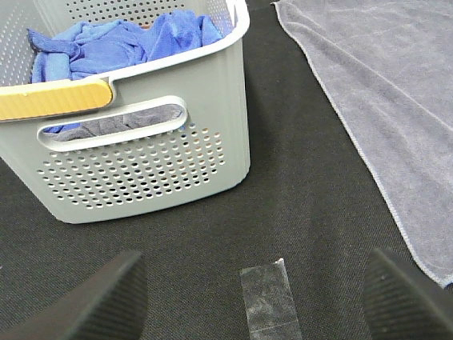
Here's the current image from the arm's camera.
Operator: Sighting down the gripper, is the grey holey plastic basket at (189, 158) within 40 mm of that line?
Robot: No
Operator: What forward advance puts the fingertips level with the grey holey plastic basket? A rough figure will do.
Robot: 272 mm
